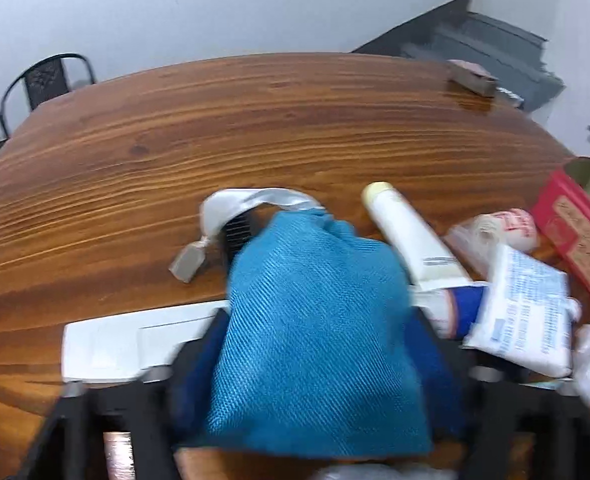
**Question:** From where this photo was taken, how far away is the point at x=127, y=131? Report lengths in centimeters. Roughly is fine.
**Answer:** 31 cm.

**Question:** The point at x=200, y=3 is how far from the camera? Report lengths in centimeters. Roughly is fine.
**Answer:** 120 cm.

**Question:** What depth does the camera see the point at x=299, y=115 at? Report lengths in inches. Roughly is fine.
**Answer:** 13 in.

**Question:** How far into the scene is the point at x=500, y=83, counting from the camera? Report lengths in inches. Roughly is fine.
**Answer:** 43 in.

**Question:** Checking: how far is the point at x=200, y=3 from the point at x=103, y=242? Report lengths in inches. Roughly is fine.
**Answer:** 64 in.

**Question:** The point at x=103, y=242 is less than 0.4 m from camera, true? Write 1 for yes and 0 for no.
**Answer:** 1

